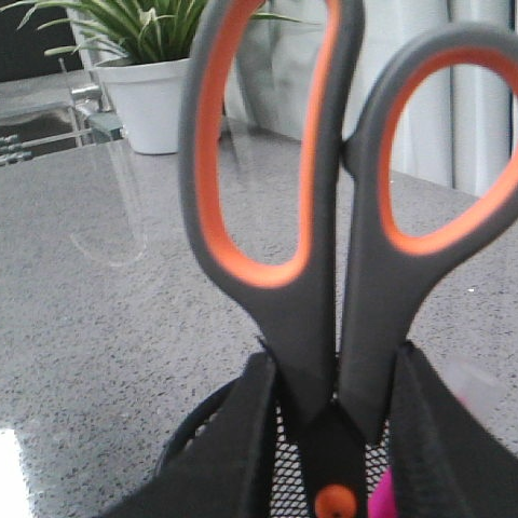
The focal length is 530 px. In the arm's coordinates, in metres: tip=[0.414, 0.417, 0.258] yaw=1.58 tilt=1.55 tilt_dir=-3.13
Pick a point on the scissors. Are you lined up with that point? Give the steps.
Scissors: pixel (337, 394)
Spot straight below the gripper: (340, 391)
Offset right in the image ≈ -0.001 m
Offset up in the image ≈ 0.000 m
Image right, in the arm's axes = (cos(yaw), sin(yaw)) = (cos(1.58), sin(1.58)) = (-0.009, 1.000)
Image up, in the arm's axes = (-sin(yaw), cos(yaw)) = (-1.000, -0.009)
Move = offset right * image right + offset up * image up = -0.001 * (-0.009, 1.000) + 0.000 * (-1.000, -0.009) = (0.000, -0.001) m
Target = tip + move = (0.414, 0.417) + (0.000, -0.001) = (0.414, 0.416) m
Distance to move = sqrt(0.000^2 + (-0.001)^2) = 0.001 m
Lined up (within 0.02 m)? 0.001 < 0.02, so yes
